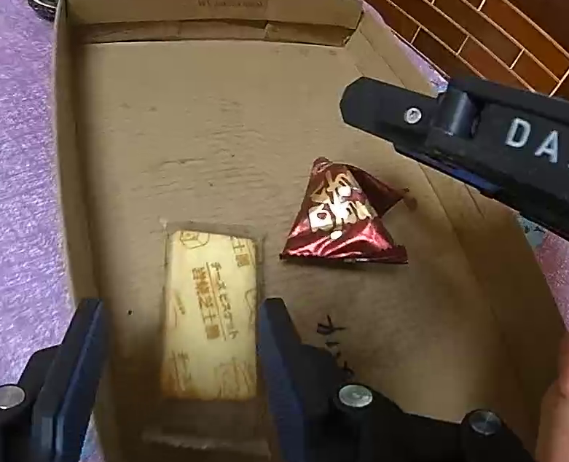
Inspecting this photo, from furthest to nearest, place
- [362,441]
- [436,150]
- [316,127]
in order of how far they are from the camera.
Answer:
[316,127]
[436,150]
[362,441]

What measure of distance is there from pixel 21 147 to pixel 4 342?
0.313ft

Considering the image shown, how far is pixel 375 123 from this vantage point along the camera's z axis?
145 millimetres

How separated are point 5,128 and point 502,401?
287 millimetres

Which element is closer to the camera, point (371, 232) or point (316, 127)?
point (371, 232)

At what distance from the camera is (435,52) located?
2.730ft

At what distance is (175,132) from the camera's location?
21.5 centimetres

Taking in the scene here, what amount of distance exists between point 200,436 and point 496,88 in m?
0.142

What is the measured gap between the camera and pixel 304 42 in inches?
11.60

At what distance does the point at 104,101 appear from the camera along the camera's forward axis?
0.692 feet

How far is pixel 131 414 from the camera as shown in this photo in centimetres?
14.4

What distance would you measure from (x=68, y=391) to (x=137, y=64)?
0.669 feet

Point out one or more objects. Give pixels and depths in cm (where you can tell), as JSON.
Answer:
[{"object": "yellow biscuit packet", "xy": [211, 315], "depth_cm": 16.3}, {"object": "cardboard tray", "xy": [69, 155]}, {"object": "red triangular snack", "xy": [342, 221], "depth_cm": 19.1}]

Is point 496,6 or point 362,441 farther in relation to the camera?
point 496,6

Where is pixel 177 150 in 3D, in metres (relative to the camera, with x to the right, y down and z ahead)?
(-0.051, -0.039, 0.209)

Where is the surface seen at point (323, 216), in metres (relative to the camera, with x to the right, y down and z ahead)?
(0.017, -0.006, 0.195)

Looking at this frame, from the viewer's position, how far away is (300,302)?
19.0 cm

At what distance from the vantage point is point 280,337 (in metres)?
0.103
